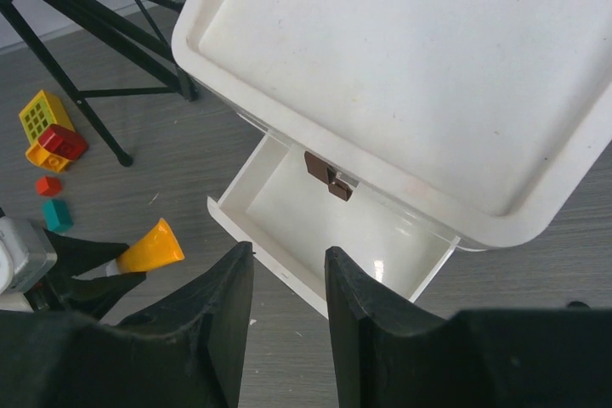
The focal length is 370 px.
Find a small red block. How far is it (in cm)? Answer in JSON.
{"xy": [59, 139], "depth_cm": 56.8}
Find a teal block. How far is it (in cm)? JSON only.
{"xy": [54, 208], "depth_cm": 58.9}
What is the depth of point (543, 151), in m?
0.20
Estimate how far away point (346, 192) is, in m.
0.34
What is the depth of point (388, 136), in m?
0.22
